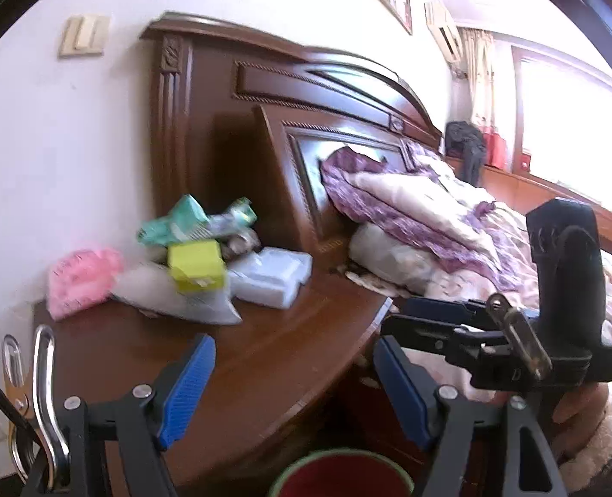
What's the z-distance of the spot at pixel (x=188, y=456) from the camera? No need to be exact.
I'd estimate 0.13 meters.
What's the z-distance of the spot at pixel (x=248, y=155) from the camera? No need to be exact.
I'd estimate 0.49 meters.
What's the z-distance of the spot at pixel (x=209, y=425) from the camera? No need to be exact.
I'd estimate 0.16 meters.
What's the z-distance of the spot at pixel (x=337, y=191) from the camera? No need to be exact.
I'd estimate 0.55 meters.
